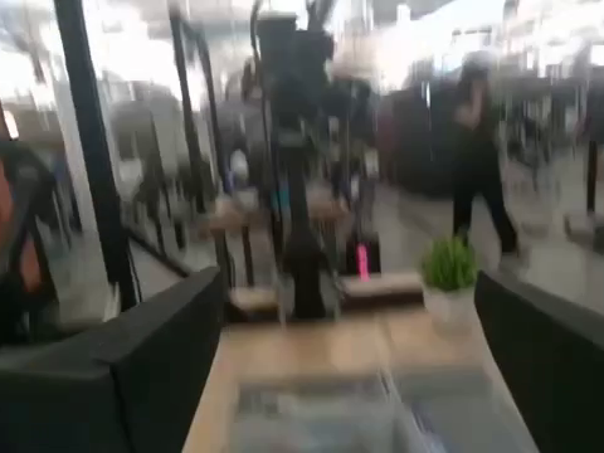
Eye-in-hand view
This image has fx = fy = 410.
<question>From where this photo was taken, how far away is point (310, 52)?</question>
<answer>It's about 539 millimeters away.</answer>
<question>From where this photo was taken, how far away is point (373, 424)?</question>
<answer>It's about 420 millimeters away.</answer>
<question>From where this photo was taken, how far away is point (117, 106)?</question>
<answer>It's about 3318 millimeters away.</answer>
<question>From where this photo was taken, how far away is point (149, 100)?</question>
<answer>It's about 3298 millimeters away.</answer>
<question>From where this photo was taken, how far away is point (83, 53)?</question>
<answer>It's about 706 millimeters away.</answer>
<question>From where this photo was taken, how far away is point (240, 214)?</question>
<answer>It's about 2173 millimeters away.</answer>
